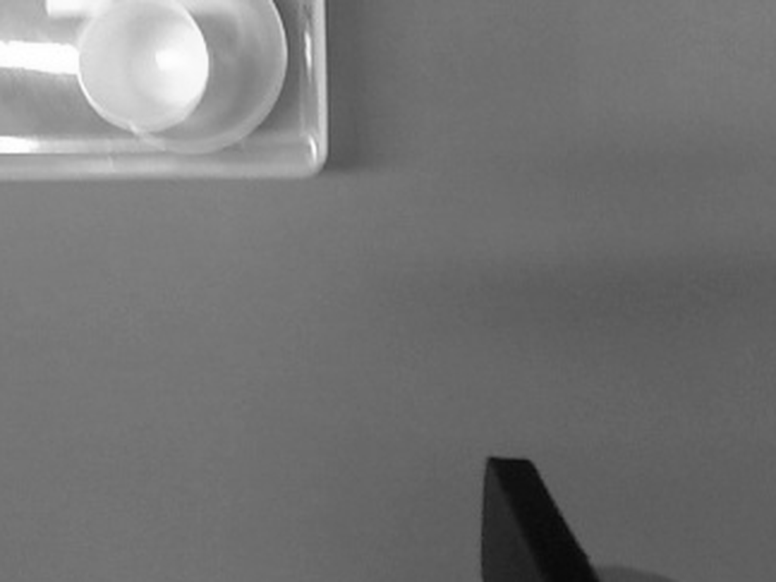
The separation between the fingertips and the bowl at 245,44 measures 41 cm.
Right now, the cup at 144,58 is 37 cm from the gripper tips.
